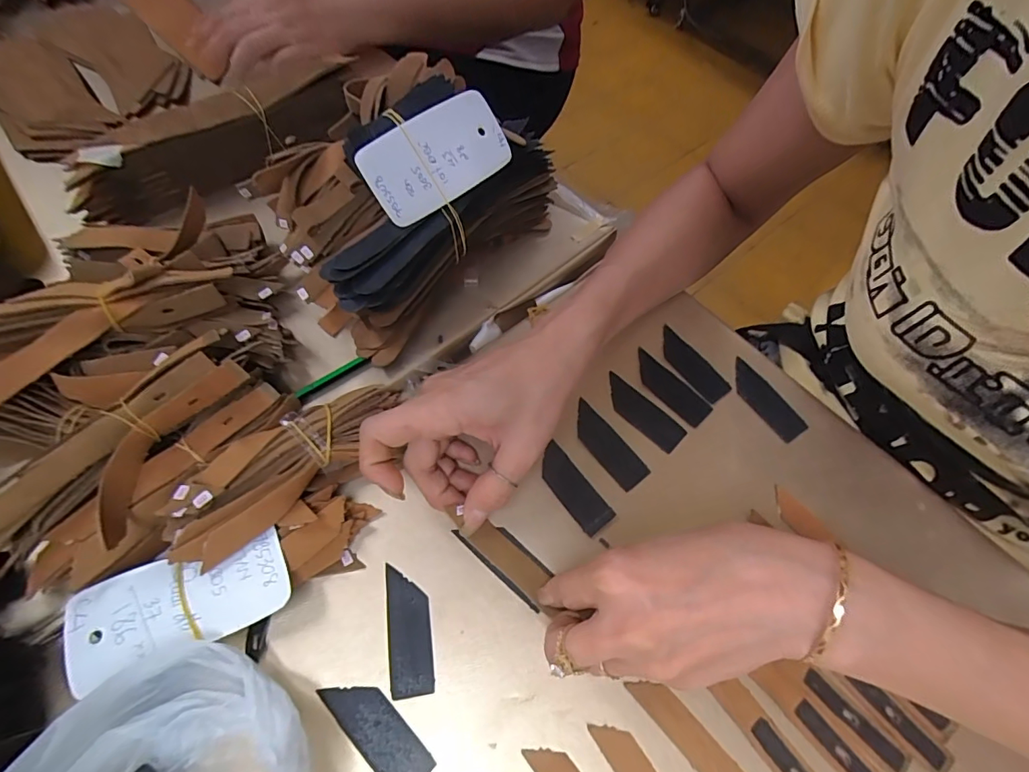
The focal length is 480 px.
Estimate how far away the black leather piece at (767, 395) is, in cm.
33.9
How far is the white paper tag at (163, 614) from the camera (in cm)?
24.4
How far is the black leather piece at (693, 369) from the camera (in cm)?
35.1
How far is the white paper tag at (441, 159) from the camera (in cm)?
31.7
